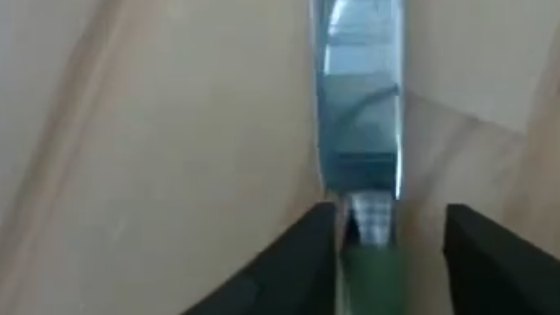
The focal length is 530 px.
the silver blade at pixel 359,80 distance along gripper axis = 0.8 centimetres
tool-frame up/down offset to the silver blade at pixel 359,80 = up: 2.9 centimetres
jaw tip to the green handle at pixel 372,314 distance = 1.8 centimetres
